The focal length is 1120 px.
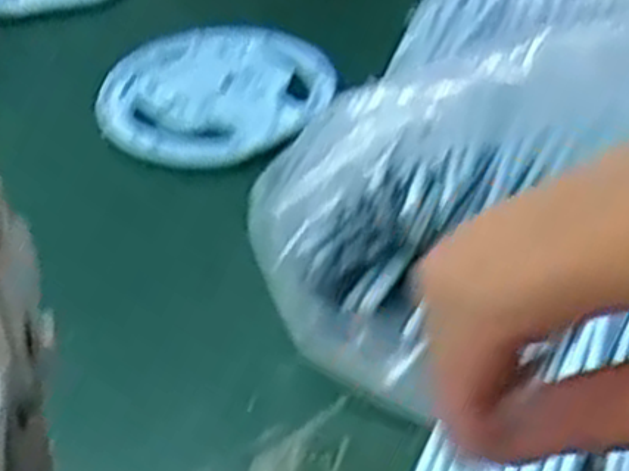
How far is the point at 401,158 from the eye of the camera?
0.392m

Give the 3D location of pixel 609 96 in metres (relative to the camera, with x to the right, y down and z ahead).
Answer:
(0.094, -0.044, 0.379)

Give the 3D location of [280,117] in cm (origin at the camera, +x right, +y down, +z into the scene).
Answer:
(-1.6, -5.2, 50.3)

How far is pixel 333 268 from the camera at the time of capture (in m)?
0.413

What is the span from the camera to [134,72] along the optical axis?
21.16 inches

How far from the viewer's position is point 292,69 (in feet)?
1.769

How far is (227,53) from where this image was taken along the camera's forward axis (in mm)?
552

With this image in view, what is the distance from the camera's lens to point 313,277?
15.77 inches

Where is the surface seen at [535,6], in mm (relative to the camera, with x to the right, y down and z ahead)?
(95, -99, 516)

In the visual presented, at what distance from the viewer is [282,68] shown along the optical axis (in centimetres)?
54.0

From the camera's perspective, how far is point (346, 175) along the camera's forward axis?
39.1 centimetres

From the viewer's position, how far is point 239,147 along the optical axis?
491 millimetres

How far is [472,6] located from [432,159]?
0.459 ft
